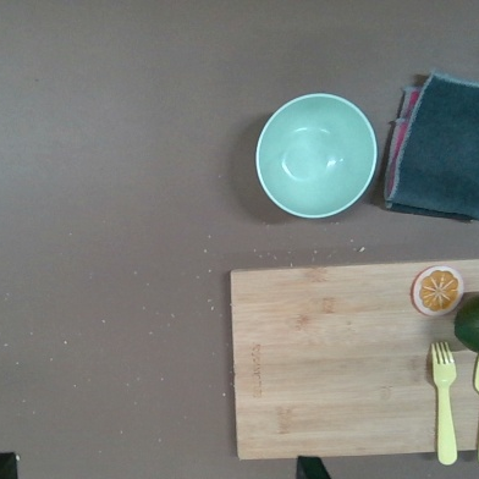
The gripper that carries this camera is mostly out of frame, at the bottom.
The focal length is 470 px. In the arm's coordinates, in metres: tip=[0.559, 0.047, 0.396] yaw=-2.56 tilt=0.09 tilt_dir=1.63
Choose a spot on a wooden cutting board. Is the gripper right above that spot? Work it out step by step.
Wooden cutting board: at (331, 361)
Where the gripper would land: (194, 281)
Offset right in the picture ≈ 0.160 m
Offset up in the picture ≈ -0.093 m
Picture right, in the arm's axes = (cos(yaw), sin(yaw)) = (cos(-2.56), sin(-2.56)) = (-0.836, -0.549)
Picture up, in the arm's axes = (-sin(yaw), cos(yaw)) = (0.549, -0.836)
Move = offset right × picture right + offset up × picture up = 0.160 × (-0.836, -0.549) + (-0.093) × (0.549, -0.836) = (-0.185, -0.010) m
Goal = tip + move = (0.559, 0.047) + (-0.185, -0.010) = (0.374, 0.037) m
Distance to move = √((-0.185)² + (-0.010)²) = 0.185 m
Lined up (within 0.02 m)? 0.185 ≥ 0.02, so no
